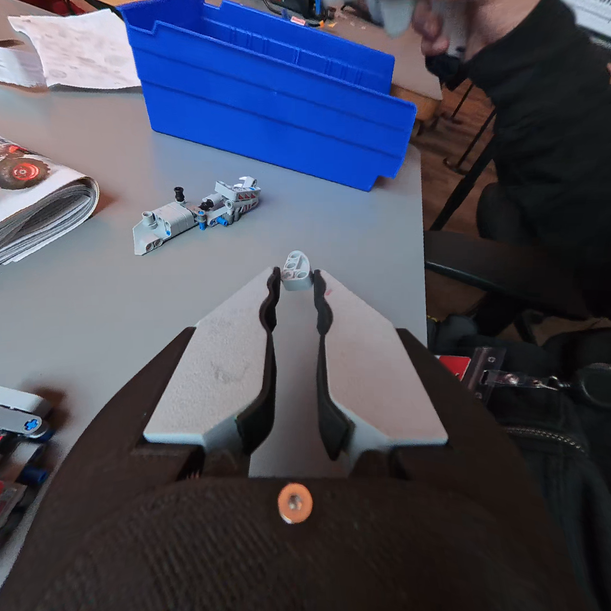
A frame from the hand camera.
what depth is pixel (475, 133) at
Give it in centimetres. Maybe 297.7 cm.
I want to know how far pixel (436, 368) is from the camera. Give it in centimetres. Roughly 8.2 cm from the viewpoint.
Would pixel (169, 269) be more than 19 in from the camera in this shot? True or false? false
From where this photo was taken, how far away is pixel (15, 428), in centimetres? I'd say 12.4 cm.
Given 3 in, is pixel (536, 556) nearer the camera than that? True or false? true
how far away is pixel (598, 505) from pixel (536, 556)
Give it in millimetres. roughly 170 mm
